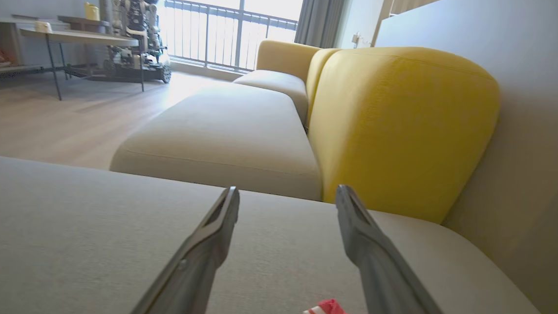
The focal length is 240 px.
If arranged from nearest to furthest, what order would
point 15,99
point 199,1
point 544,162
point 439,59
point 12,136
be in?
1. point 544,162
2. point 439,59
3. point 12,136
4. point 15,99
5. point 199,1

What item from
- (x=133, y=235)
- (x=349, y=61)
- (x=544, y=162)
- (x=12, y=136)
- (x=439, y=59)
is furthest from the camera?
(x=12, y=136)

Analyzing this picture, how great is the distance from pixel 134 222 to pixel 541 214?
63.0 cm

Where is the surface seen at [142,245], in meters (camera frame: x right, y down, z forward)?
(-0.161, 0.105, 0.290)

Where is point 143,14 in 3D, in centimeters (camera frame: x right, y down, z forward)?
(-134.2, -140.8, 235.7)

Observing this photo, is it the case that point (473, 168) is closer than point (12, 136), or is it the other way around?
point (473, 168)

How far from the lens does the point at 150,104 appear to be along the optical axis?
196.9 cm

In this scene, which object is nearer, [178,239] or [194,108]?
[178,239]

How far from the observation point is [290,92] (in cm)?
166.2

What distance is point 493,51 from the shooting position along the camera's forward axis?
545 mm

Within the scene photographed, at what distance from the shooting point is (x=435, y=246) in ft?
1.33

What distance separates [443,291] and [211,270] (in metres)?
0.36

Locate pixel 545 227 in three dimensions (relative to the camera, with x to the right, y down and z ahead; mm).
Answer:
(440, 117, 377)

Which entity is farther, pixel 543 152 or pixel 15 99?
pixel 15 99

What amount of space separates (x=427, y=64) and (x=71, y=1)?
327.9 cm

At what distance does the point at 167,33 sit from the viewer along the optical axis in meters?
3.36

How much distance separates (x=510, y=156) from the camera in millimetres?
454

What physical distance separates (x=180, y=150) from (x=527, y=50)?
79.9 centimetres

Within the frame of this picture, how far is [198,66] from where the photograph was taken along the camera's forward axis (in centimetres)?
342.6

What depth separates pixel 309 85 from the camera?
5.953 feet

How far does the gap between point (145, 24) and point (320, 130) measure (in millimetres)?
2433

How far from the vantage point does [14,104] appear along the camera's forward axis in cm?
155.2

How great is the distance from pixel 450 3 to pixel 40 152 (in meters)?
1.79
